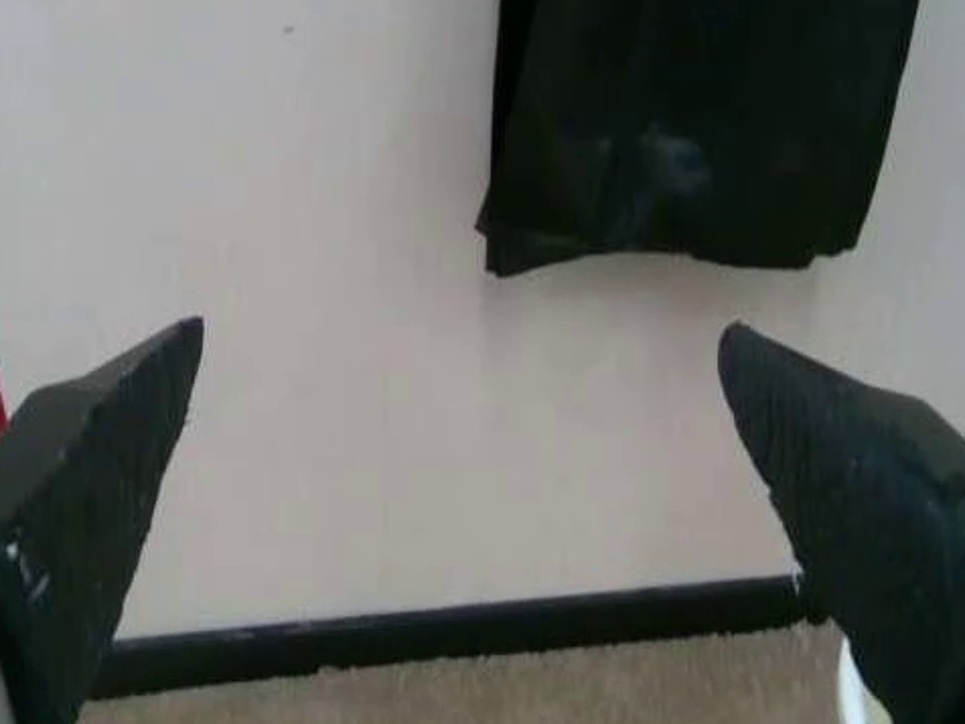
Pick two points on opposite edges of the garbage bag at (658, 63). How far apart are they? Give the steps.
Actual span: about 29.0 cm
Opposite edges: (497, 63), (903, 63)
Span in pixels = 903 - 497 = 406 px
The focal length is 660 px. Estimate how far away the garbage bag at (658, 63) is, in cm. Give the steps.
Distance = focal length * actual span / span in pixels = 660 * 29.0 / 406 = 47.1 cm
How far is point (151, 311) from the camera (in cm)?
55.3
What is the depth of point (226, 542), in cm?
64.0
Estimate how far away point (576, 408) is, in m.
0.619
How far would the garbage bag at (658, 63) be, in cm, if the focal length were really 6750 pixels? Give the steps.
Distance = focal length * actual span / span in pixels = 6750 * 29.0 / 406 = 482.1 cm
